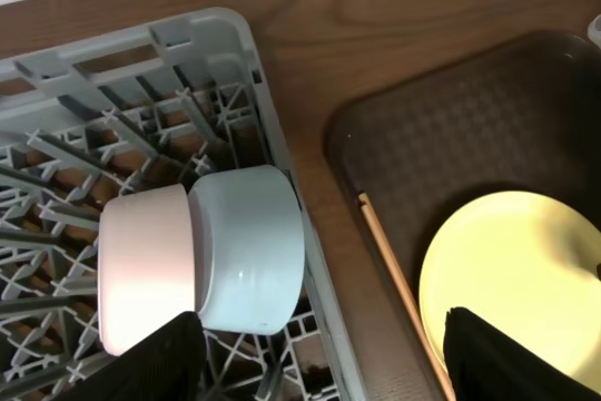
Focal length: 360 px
the black tray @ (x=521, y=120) horizontal offset from tool tip	203 mm to the right.
the yellow plate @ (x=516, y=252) horizontal offset from tool tip	184 mm to the right.
fingertip plane to the yellow plate	206 mm.
the black tray approach depth from the jaw tips	286 mm.
